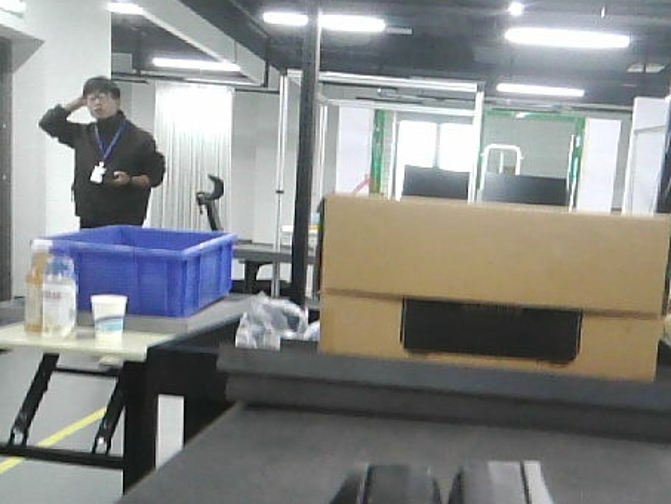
How long is the cardboard box at x=556, y=289 please? roughly 1.5 ft
Find the true width of the cardboard box at x=556, y=289. roughly 0.7 ft
Hey, which is nearer the camera, the cardboard box at x=556, y=289 or the blue crate? the cardboard box
